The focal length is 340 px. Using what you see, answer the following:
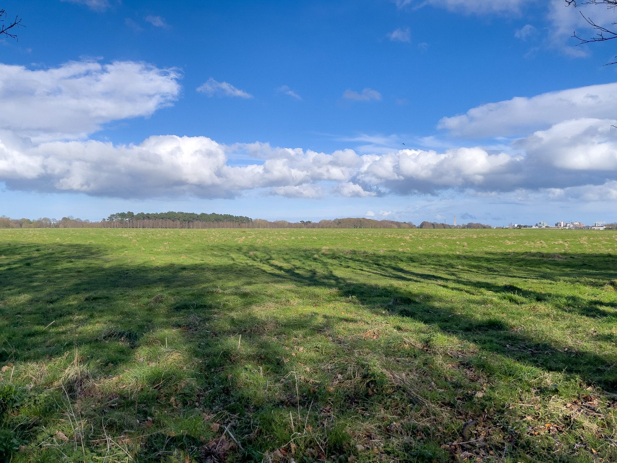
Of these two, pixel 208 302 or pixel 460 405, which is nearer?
pixel 460 405

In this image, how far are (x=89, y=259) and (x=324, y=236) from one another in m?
47.1

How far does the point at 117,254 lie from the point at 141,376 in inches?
1293

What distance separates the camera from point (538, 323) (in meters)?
9.34

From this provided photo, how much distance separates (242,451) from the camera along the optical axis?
15.6 ft

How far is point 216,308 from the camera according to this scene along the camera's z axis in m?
11.9

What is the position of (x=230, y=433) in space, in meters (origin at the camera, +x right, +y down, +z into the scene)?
(-1.14, 2.96, 5.04)

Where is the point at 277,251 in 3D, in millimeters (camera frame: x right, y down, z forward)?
(-3601, 2319, 39438)

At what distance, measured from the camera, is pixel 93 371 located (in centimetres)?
663

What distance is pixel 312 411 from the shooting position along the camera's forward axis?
555 cm

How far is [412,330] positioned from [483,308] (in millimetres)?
3489

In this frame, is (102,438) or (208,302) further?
(208,302)

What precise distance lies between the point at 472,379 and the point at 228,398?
445cm

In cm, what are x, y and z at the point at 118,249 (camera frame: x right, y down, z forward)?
(-2167, 205, 3928)

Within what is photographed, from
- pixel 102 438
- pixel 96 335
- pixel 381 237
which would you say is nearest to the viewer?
pixel 102 438

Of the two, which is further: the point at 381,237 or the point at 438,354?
the point at 381,237

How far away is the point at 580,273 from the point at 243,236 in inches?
2100

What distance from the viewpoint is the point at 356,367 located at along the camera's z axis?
6.72 metres

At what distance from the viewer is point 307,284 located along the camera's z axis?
59.4 ft

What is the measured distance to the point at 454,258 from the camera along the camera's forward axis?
3238 cm

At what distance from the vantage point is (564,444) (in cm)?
464

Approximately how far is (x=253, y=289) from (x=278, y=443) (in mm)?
10739

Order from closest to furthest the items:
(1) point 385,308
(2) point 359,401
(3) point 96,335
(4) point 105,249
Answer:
(2) point 359,401, (3) point 96,335, (1) point 385,308, (4) point 105,249
